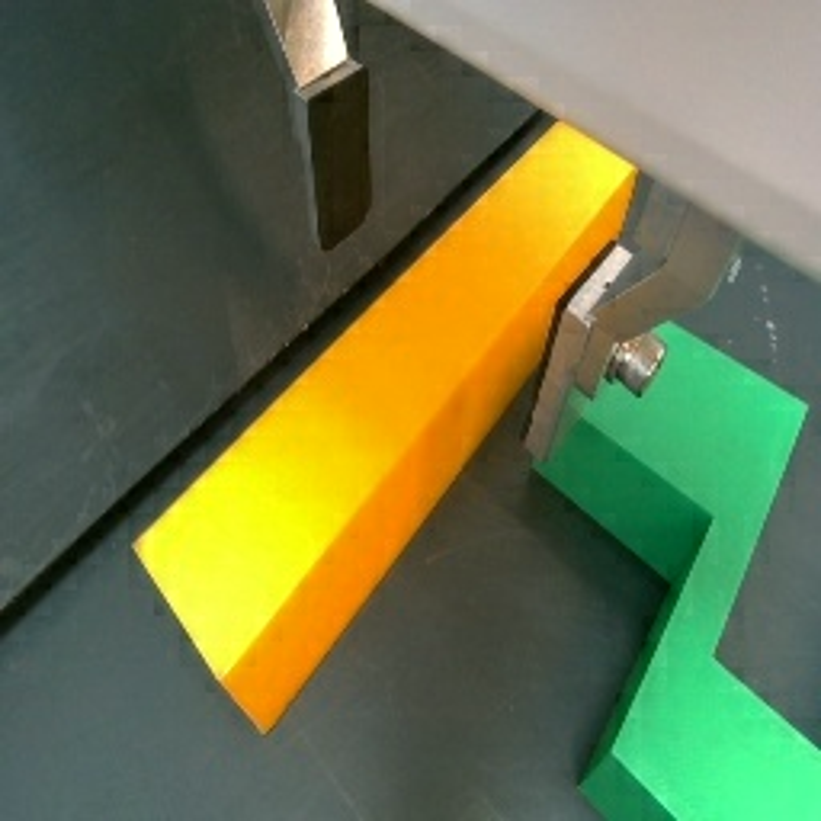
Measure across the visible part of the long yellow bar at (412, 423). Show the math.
Real span: about 5.4 cm
Edges: (322, 357), (464, 462)
Apparent span = sqrt((464 - 322)^2 + (462 - 357)^2) = 177 px
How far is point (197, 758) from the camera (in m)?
0.133
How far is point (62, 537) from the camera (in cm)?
15.4
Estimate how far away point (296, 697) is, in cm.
14.0
